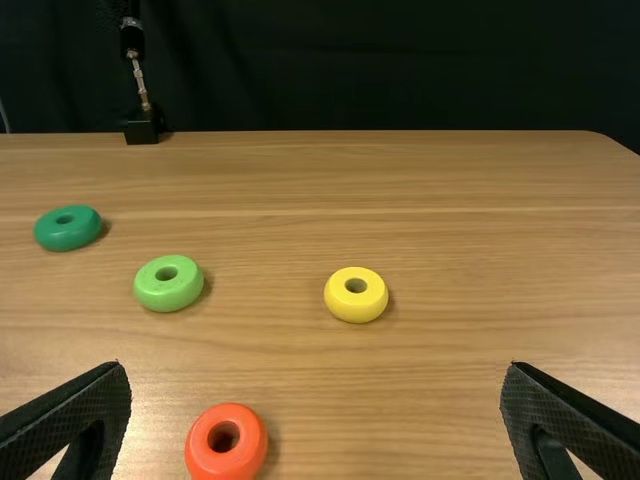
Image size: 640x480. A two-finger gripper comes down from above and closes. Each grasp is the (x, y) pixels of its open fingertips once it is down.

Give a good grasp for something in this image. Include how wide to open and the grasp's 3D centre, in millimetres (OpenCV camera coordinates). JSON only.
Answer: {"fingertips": [[312, 295], [399, 305]], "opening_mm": 69, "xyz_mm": [33, 46, 306]}

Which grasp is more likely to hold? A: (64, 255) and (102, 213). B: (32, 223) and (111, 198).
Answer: A

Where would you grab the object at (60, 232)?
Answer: [[26, 248], [112, 219]]

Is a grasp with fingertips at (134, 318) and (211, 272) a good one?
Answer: Yes

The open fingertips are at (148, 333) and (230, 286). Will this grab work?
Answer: No

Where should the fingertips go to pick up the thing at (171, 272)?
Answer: [[123, 304], [215, 276]]

